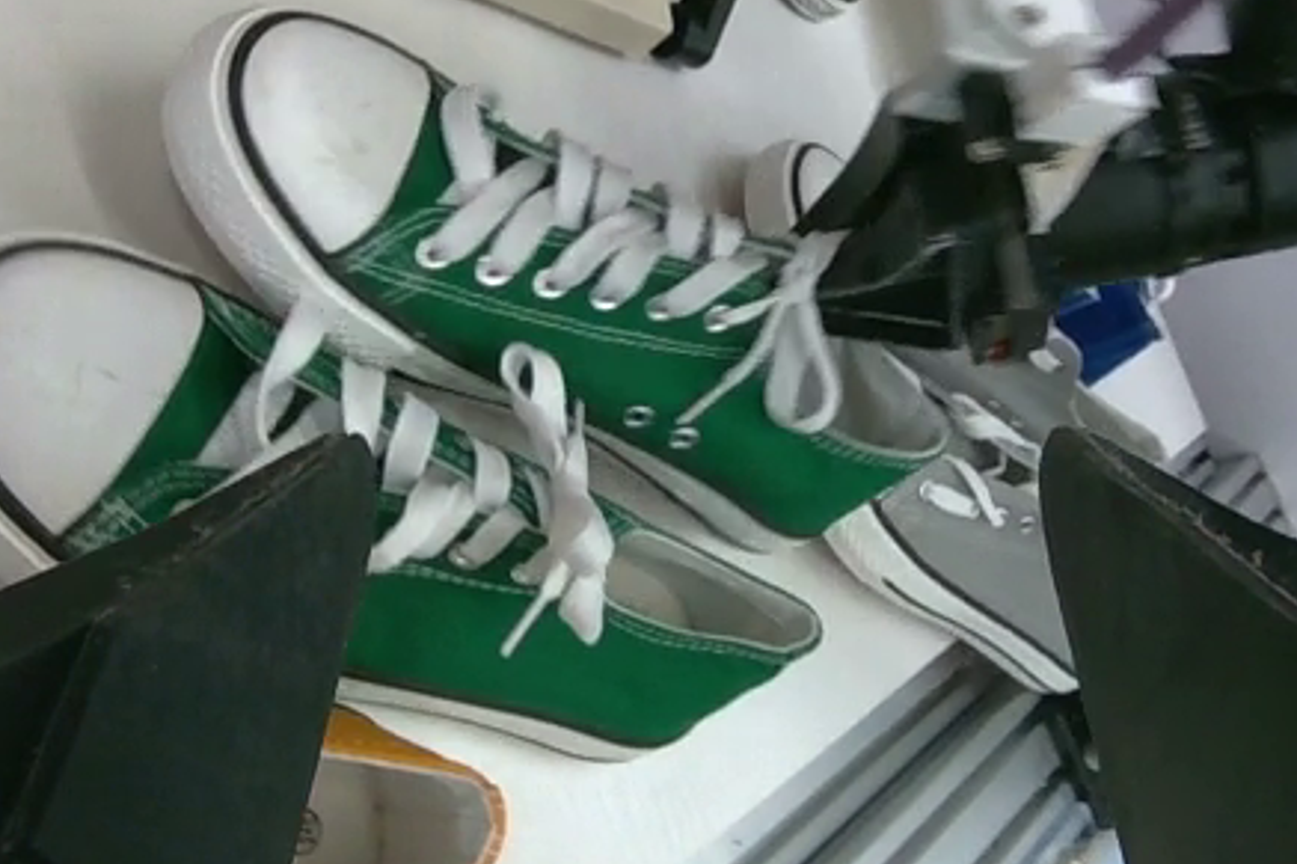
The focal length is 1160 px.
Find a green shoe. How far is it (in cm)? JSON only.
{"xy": [360, 182], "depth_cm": 29.8}
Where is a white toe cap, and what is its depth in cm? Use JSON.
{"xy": [333, 102], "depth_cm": 29.9}
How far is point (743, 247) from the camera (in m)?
0.344
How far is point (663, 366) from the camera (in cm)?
33.8
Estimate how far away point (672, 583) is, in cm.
35.6
